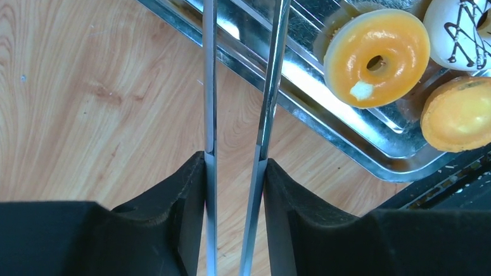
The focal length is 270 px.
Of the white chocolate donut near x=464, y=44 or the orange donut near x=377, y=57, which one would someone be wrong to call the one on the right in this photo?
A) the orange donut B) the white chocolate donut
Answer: A
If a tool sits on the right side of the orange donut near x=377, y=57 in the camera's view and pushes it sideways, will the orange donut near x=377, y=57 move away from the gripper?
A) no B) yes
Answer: A
